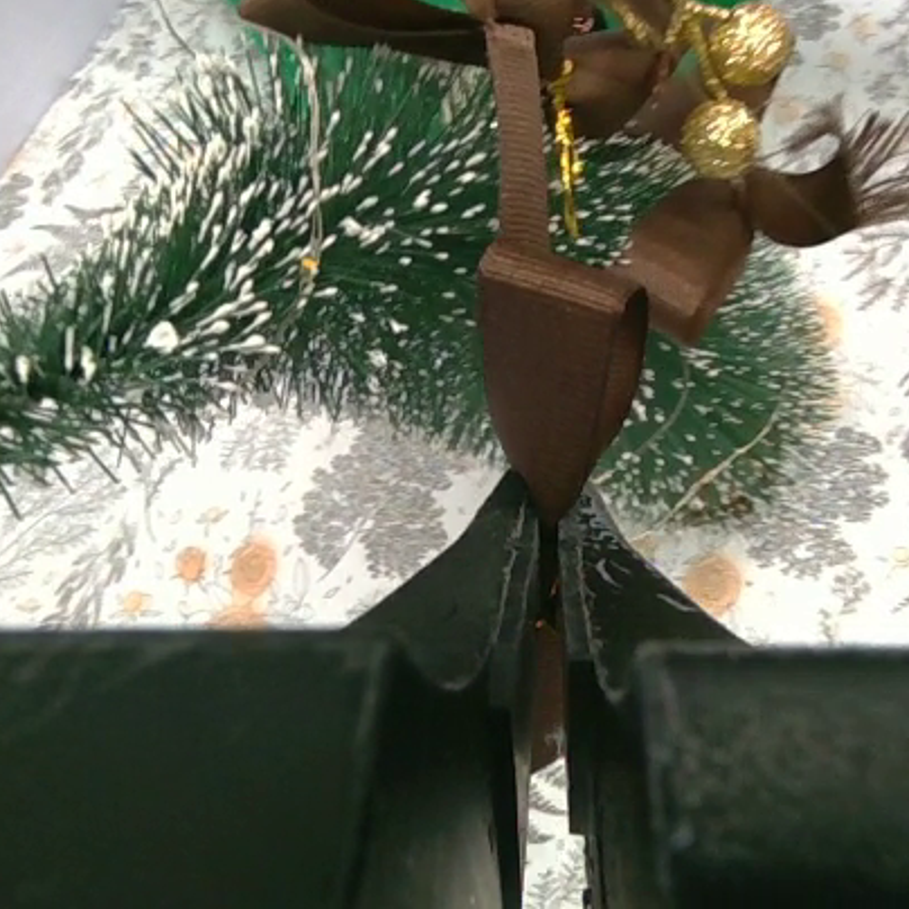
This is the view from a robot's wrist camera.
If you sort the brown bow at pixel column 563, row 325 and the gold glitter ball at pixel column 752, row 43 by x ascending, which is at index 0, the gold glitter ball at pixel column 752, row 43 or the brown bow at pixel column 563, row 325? The brown bow
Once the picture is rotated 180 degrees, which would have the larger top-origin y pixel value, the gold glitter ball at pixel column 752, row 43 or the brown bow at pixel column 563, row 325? The gold glitter ball
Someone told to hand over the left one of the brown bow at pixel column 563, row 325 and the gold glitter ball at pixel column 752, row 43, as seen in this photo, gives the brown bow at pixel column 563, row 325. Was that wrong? No
